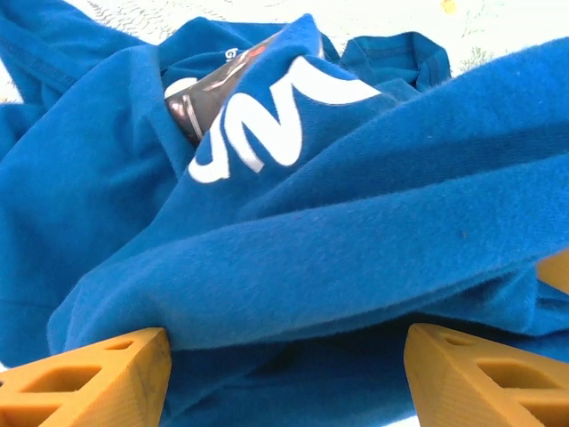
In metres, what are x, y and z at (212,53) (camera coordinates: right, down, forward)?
(-0.051, -0.119, 0.260)

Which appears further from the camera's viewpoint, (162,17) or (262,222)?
(162,17)

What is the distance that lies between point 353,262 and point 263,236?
21 millimetres

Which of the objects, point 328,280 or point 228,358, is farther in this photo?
point 228,358

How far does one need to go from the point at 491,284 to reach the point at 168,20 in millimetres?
309

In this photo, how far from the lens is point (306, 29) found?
113mm

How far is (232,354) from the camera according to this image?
0.305 feet

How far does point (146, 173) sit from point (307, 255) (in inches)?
6.16

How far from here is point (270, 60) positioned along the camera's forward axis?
108 mm

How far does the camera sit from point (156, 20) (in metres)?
0.29

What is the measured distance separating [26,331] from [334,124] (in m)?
0.20

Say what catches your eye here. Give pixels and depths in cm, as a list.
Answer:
- t-shirt (356,222): 7.1 cm

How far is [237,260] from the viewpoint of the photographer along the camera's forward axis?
0.08 metres

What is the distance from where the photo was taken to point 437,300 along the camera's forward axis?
0.08 meters

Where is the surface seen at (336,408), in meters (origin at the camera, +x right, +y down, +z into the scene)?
(0.016, 0.055, 0.097)

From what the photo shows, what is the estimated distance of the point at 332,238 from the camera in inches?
2.81

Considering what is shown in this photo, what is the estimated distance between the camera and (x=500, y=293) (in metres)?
0.08

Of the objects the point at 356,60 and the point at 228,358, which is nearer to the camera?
the point at 228,358
